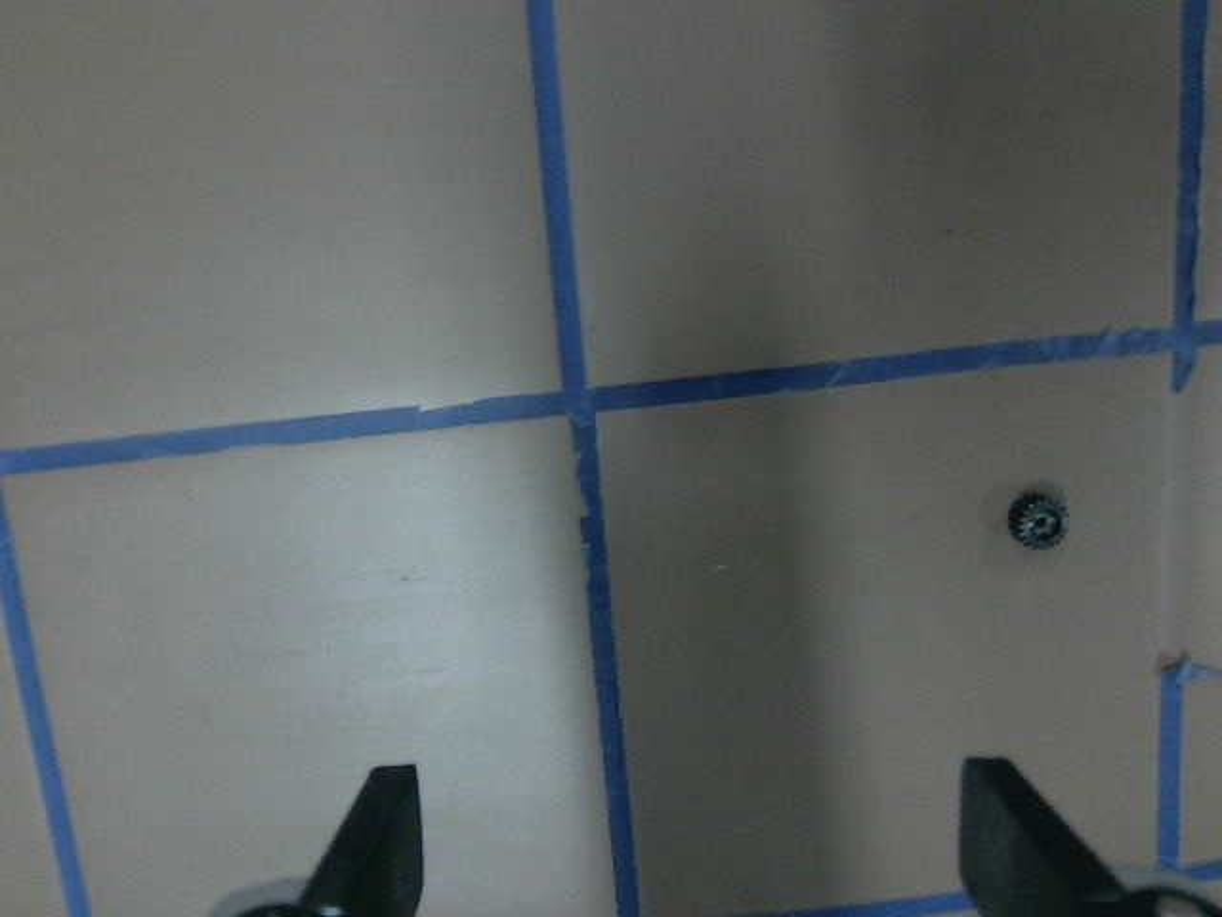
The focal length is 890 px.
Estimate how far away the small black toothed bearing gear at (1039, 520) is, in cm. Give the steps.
Physical span: about 2.2 cm
Edges: (1009, 520), (1066, 520)
Span in pixels = 1066 - 1009 = 57 px
Distance from the camera = focal length * physical span / span in pixels = 890 * 2.2 / 57 = 34.4 cm
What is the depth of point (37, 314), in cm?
34.4
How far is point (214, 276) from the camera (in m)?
0.343
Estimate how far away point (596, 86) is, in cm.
33.2
